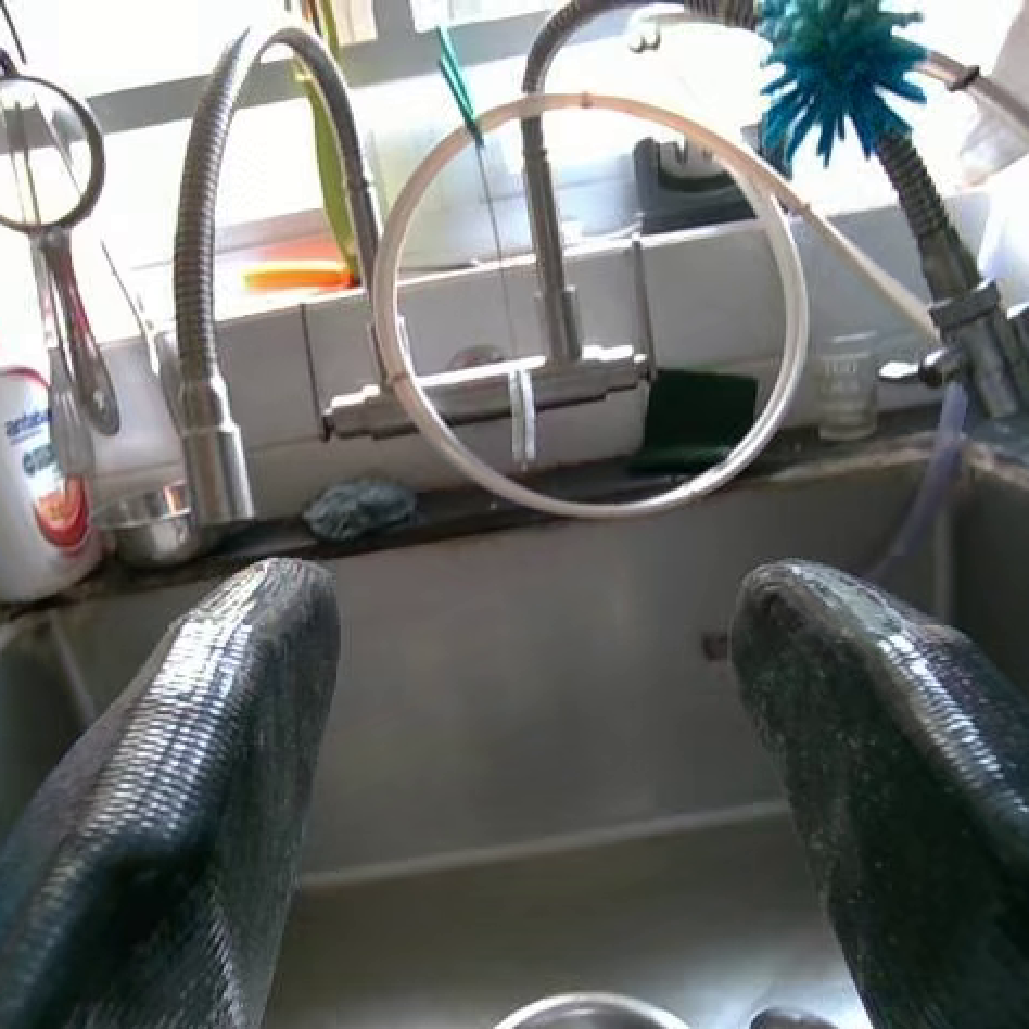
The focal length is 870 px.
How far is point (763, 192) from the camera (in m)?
0.51
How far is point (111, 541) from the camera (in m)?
0.53
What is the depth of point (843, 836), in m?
0.08
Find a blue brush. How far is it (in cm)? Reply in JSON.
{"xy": [845, 59], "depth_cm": 30.6}
